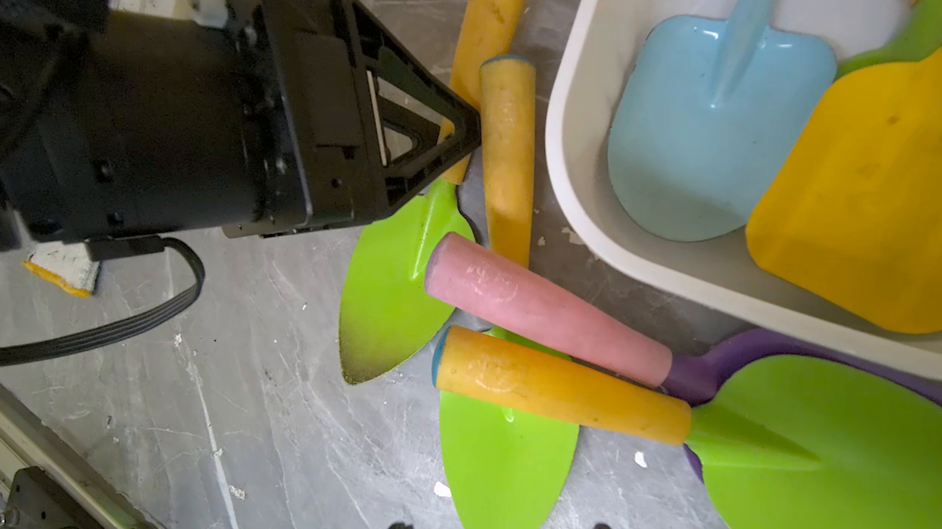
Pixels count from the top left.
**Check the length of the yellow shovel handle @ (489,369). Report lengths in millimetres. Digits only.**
102

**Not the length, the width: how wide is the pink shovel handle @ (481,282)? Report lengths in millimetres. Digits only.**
22

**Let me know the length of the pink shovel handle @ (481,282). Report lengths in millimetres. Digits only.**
103

